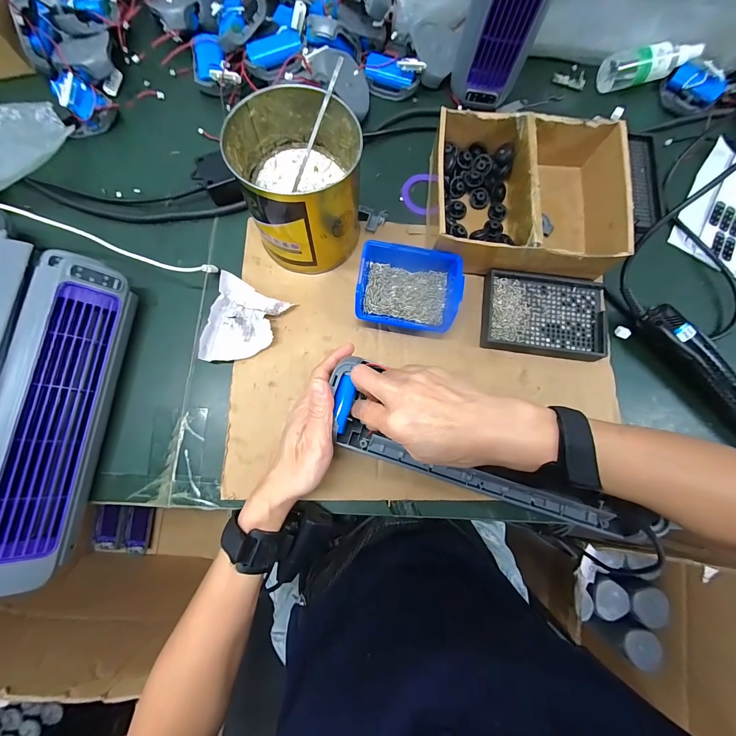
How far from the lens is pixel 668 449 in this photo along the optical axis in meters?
0.23

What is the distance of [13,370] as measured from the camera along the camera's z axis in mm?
294

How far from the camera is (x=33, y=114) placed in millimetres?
383

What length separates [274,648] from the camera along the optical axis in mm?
409

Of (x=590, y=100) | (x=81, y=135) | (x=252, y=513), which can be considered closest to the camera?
(x=252, y=513)

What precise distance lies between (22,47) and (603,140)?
27.84 inches

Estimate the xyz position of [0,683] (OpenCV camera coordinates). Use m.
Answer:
(-0.519, 0.446, 0.465)

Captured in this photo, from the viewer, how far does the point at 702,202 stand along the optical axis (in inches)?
17.24

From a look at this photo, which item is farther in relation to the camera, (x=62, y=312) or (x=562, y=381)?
(x=562, y=381)

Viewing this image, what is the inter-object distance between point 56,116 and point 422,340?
0.51 metres

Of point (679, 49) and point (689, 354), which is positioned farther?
point (679, 49)

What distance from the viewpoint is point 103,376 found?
0.33 m

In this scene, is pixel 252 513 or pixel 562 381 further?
pixel 562 381

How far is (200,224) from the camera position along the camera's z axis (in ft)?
1.30

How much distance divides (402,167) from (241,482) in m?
0.43

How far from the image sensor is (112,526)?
2.945 ft

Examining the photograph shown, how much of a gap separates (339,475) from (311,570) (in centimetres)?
14.0

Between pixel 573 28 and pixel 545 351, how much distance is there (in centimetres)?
45.8

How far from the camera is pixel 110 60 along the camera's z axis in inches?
16.29

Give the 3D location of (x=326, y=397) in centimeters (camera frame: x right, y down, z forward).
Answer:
(-3.4, 2.4, 27.0)

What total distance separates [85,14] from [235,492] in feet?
1.97

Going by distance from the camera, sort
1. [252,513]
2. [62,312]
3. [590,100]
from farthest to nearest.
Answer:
[590,100] > [62,312] > [252,513]

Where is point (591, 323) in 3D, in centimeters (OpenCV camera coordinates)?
(25.9, -5.2, 38.2)
